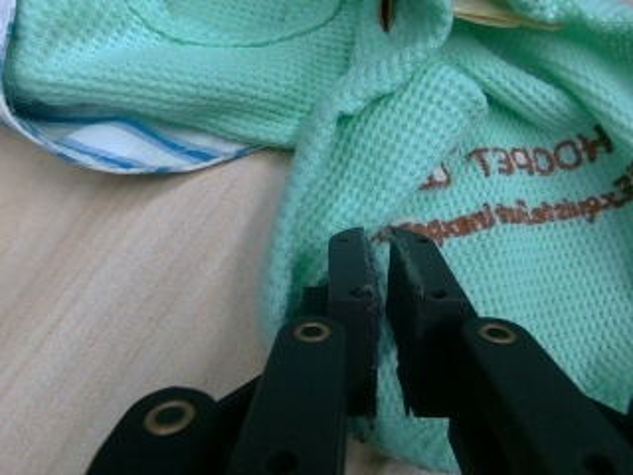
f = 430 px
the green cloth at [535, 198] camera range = 10.6 centimeters
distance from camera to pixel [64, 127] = 11.7 centimeters
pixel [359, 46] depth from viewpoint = 11.6 centimeters
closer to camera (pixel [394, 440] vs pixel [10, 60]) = pixel [394, 440]
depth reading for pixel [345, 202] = 9.9 centimeters
